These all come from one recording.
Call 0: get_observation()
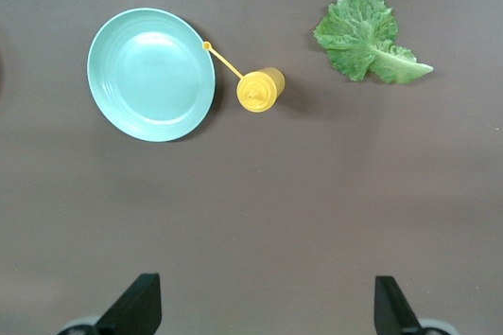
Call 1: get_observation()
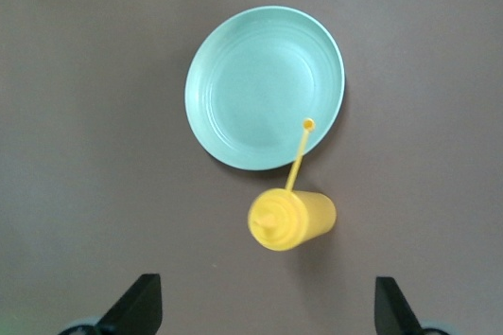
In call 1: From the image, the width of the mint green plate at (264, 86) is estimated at 20 cm.
